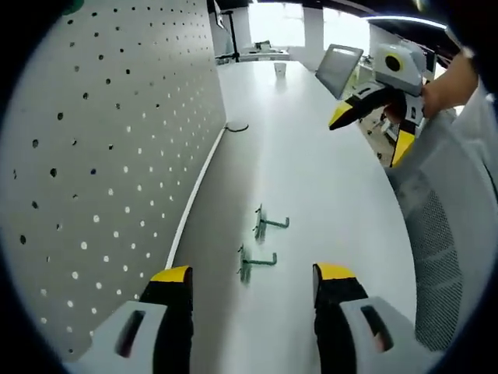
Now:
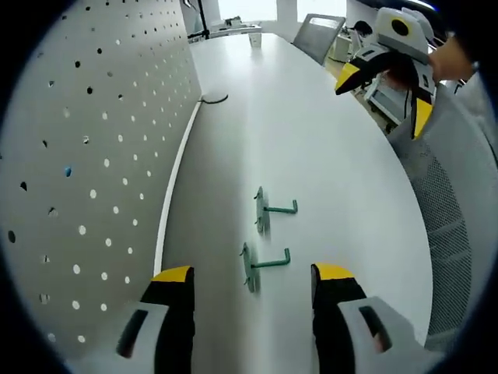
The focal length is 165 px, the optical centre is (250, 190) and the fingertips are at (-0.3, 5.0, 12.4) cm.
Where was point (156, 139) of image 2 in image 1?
[172, 155]
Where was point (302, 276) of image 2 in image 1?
[285, 276]
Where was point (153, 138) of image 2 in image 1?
[169, 154]
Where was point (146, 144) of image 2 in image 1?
[162, 159]
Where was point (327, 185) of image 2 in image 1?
[319, 207]
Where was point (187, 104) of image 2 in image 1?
[212, 130]
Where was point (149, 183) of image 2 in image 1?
[161, 193]
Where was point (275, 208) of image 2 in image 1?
[270, 221]
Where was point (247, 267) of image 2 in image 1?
[241, 261]
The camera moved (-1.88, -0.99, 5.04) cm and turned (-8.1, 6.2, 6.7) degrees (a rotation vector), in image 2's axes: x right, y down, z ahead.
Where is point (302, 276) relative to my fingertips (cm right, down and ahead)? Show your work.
Same point in image 1: (285, 276)
Lens distortion: large, but it mostly cancels out here
Corrected for the turn = (285, 276) rotated by (8.1, -6.2, -6.7) degrees = (273, 244)
Parallax in y = 244 − 276 = -32 px
Pixels from centre = 244 − 190 = 54 px
Depth = (focal length × move down − pixels from centre × move ahead) / parallax = (165 × (-0.99) − 54 × 5.04) / (-32) = (-163.35 − 272.16) / (-32) = -435.51 / (-32) = 13.6 cm
Right of the camera ≈ 4.9 cm
Down from the camera ≈ 8.1 cm
Offset = (right, down, depth) − fingertips = (4.9, 8.1, 13.6) − (-0.3, 5.0, 12.4) = (5.2, 3.1, 1.2) cm
Between the fingers? no
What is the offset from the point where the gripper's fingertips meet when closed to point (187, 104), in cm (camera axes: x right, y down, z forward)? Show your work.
Same point in image 1: (212, 130)
Lens distortion: too large to triangulate
Depth ≈ 23.4 cm
Right of the camera ≈ -10.5 cm
Down from the camera ≈ -14.4 cm
Offset = (right, down, depth) − fingertips = (-10.5, -14.4, 23.4) − (-0.3, 5.0, 12.4) = (-10.2, -19.4, 11.0) cm
Between the fingers? no
